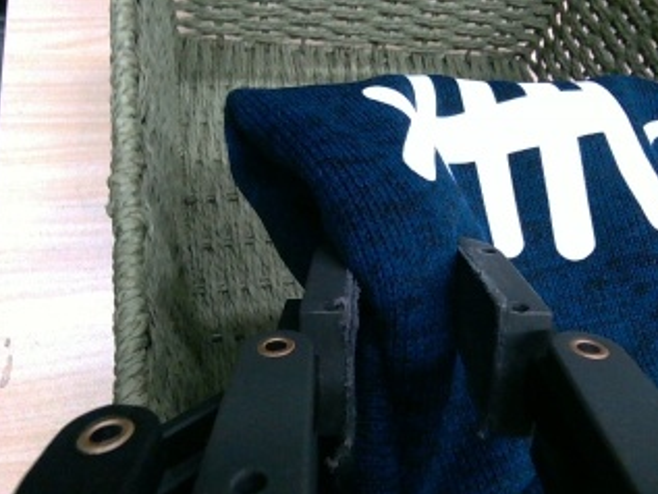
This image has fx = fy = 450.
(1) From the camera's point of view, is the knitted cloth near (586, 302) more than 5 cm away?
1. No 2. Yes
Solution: 2. Yes
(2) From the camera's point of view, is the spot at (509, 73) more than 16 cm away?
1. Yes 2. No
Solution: 1. Yes
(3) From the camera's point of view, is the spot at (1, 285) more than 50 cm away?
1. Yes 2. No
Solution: 2. No
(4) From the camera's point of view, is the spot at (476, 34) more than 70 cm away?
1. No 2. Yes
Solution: 1. No
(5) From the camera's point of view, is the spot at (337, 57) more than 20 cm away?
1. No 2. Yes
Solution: 2. Yes
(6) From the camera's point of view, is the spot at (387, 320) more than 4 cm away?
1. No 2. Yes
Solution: 2. Yes
